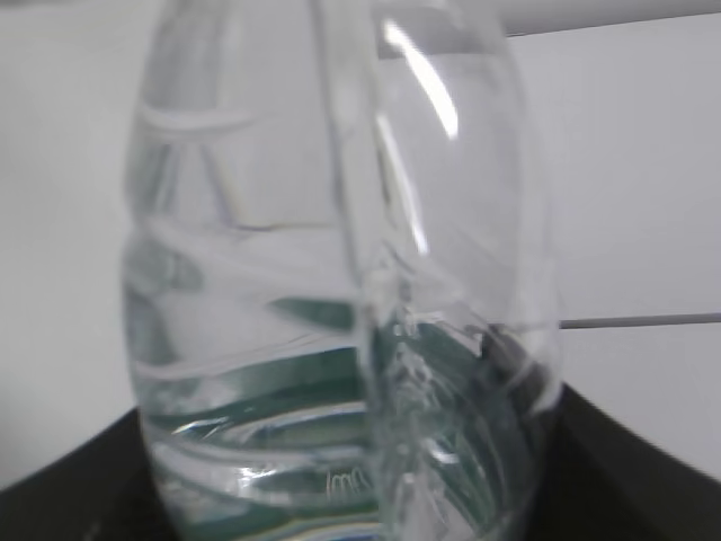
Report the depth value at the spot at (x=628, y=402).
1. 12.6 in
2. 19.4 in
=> 1. 12.6 in
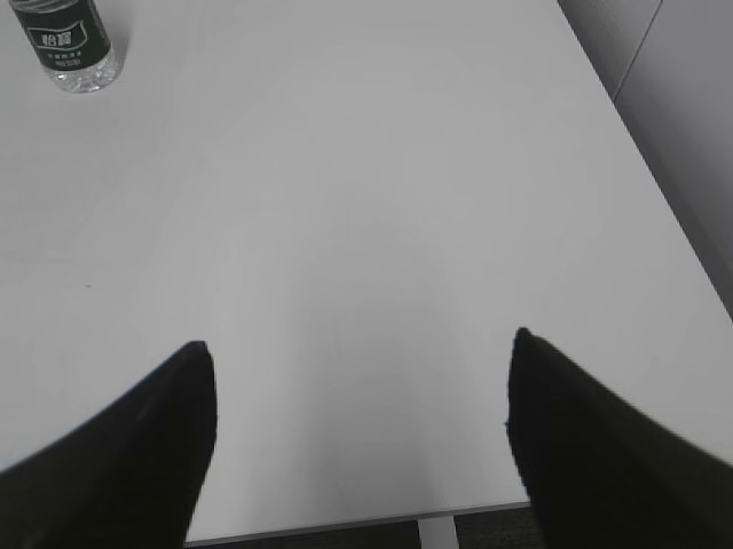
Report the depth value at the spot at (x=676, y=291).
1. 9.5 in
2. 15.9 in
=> 2. 15.9 in
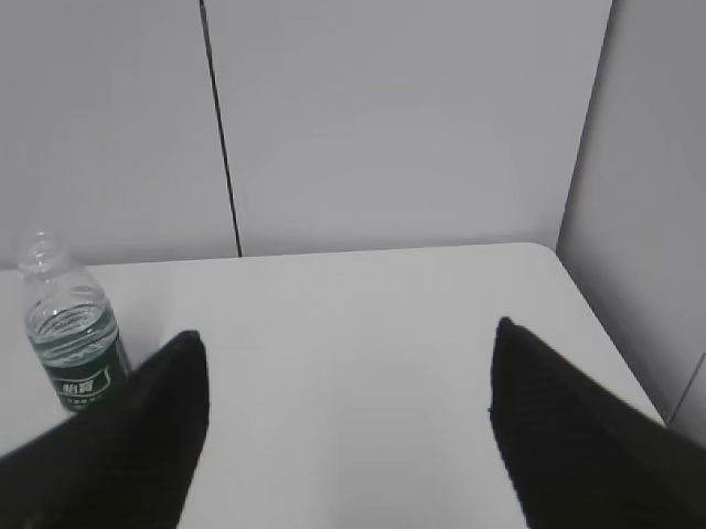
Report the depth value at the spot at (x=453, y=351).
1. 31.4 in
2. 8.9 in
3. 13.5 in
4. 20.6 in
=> 4. 20.6 in
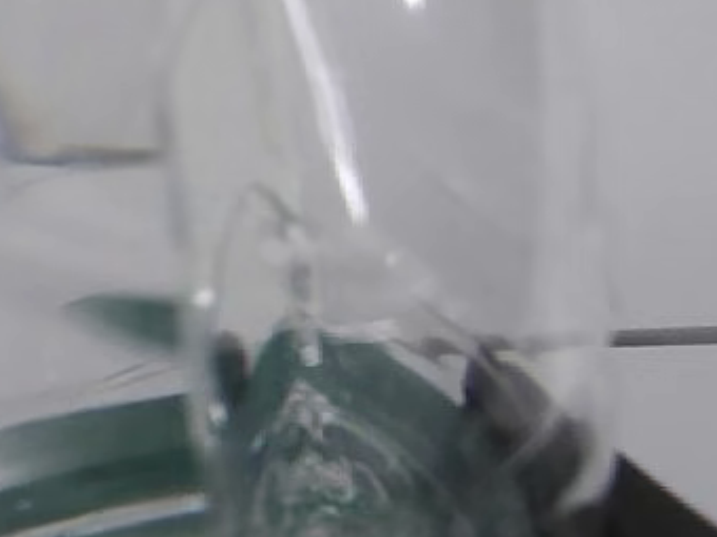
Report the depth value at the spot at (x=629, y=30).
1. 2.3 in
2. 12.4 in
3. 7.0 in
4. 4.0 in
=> 2. 12.4 in
